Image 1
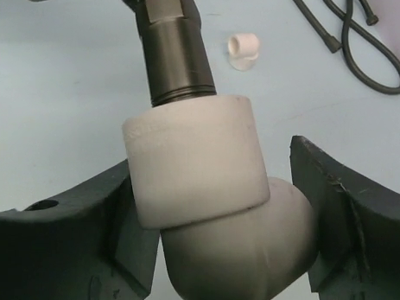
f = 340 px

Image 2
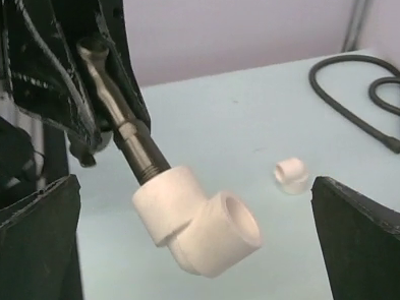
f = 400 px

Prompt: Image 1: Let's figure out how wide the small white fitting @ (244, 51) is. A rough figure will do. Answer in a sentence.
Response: It's about 4cm across.

